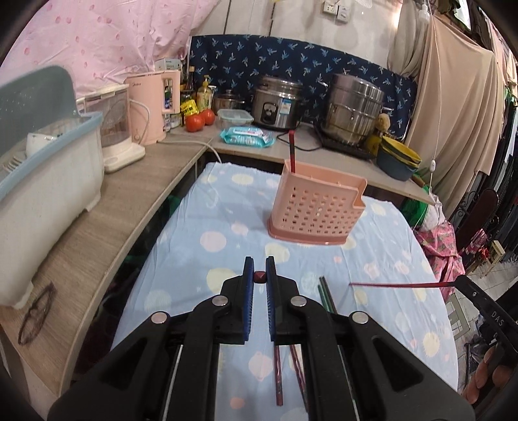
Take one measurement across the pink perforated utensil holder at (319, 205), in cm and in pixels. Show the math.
True size ≈ 15.9 cm
Opposite edges: (309, 243), (327, 168)
Apparent size = √((327 − 309)² + (243 − 168)²) = 77 px
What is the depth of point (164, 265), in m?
0.304
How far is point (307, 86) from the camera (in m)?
0.988
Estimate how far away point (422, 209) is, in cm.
80.1
